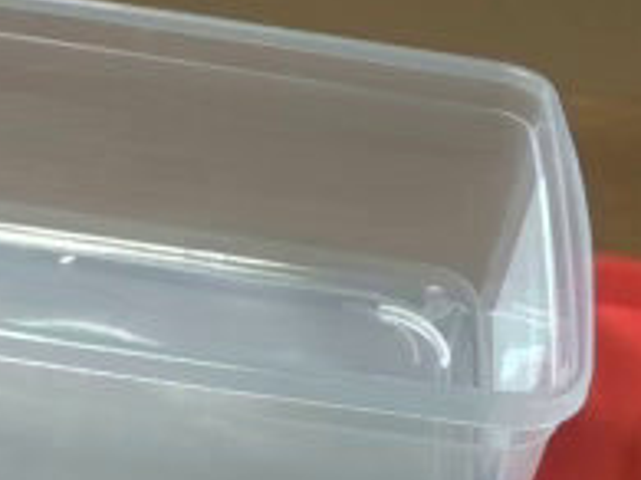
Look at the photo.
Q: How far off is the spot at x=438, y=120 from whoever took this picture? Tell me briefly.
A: Roughly 38.3 centimetres.
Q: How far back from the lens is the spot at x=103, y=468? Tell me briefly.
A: About 25.1 centimetres.
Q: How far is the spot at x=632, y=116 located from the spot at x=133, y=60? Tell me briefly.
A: Approximately 31.8 centimetres.
